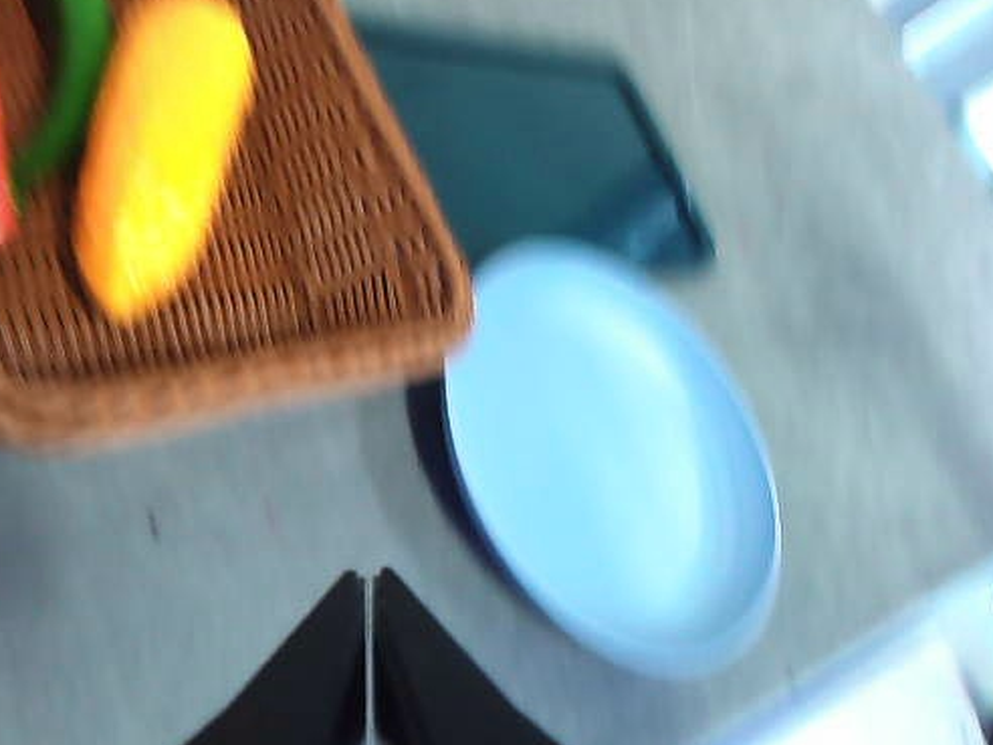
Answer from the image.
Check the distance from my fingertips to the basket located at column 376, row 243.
25.1 cm
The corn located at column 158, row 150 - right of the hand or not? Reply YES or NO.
NO
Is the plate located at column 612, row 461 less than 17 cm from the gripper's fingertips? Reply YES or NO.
NO
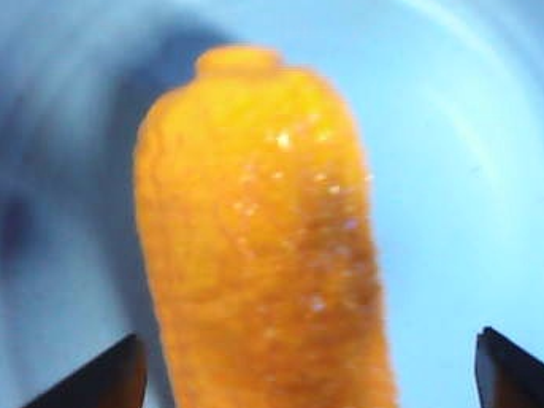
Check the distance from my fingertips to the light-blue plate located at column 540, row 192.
17.5 cm
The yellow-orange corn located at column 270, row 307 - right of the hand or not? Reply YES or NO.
NO
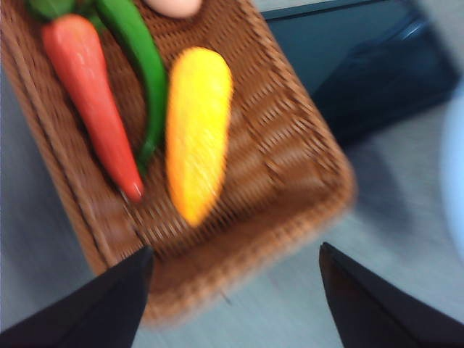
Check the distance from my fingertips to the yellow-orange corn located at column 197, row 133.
13.9 cm
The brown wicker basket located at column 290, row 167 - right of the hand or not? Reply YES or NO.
YES
